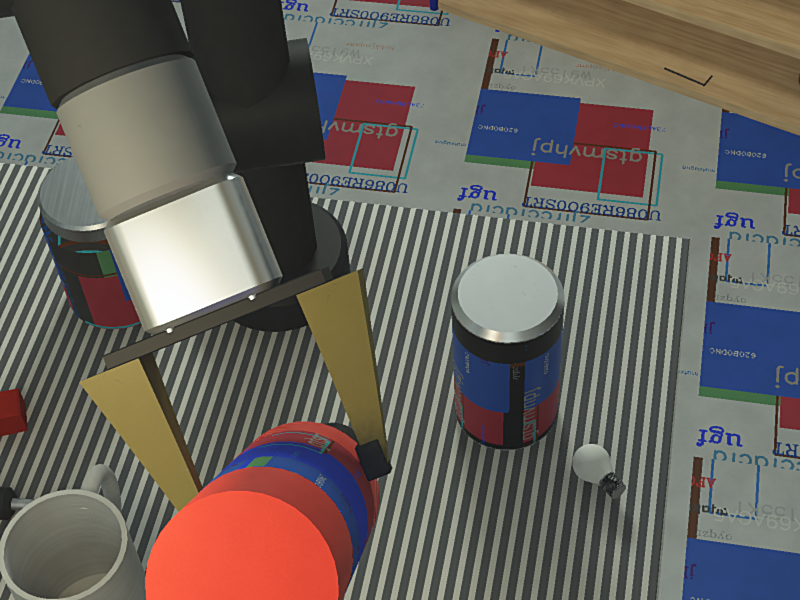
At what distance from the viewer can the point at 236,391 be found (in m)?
0.966

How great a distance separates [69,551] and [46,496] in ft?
0.193

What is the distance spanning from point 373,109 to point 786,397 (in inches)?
30.96

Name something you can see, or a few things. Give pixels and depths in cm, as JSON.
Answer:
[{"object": "bulb", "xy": [597, 469], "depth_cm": 89.3}, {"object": "bottle", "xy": [272, 522], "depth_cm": 44.7}]

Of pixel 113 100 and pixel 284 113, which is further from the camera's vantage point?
pixel 284 113

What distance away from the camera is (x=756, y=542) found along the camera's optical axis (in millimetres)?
1791

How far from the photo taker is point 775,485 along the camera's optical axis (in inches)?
72.39

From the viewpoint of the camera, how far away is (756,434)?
1.886 metres

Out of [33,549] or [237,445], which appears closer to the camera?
[33,549]

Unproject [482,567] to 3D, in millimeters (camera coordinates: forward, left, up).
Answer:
(877, -49, -160)

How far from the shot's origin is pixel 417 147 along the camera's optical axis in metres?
2.234

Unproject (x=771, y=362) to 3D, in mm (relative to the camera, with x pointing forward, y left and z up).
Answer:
(1955, -496, -83)

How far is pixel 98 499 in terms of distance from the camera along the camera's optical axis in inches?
31.77

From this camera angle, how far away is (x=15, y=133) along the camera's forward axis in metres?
2.296

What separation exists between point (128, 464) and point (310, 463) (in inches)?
17.82

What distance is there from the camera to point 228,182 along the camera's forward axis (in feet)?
1.794

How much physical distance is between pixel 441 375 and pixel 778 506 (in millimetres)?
984

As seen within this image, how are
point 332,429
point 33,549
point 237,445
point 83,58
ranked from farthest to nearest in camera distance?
point 237,445 > point 33,549 > point 332,429 > point 83,58
